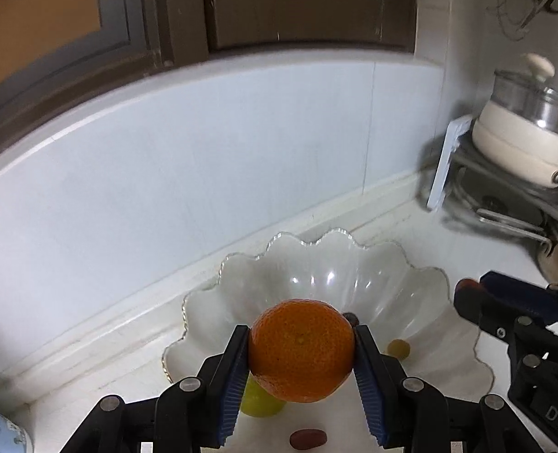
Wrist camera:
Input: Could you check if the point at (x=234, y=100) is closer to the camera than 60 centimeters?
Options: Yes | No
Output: Yes
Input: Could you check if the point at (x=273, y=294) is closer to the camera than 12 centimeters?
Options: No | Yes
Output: No
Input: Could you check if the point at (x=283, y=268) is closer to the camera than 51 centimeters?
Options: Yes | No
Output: Yes
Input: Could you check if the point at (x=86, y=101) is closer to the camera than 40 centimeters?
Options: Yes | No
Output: Yes
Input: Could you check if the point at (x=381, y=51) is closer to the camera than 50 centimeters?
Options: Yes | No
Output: Yes
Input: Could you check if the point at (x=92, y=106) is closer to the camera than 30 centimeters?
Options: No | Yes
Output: Yes
